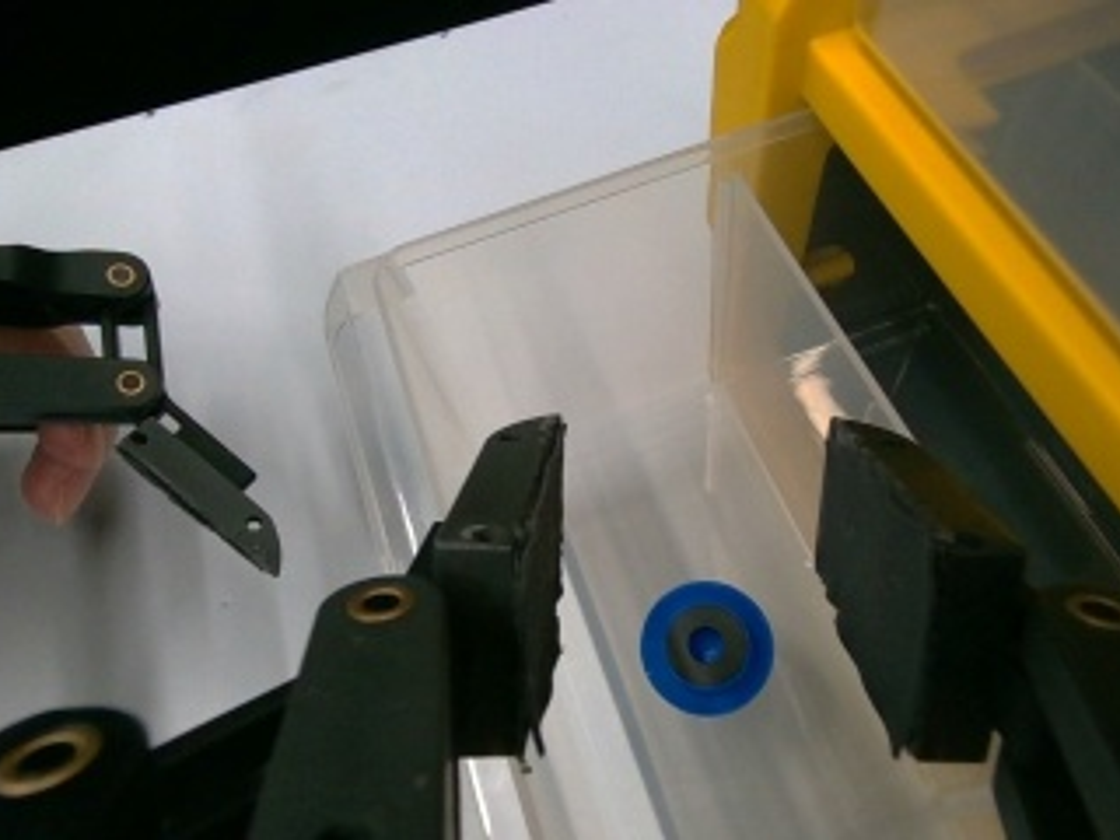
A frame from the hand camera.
The blue disc located at (705, 638) is roughly 1.1 in across.
The camera depth at the blue disc located at (705, 638) is 6.8 in.
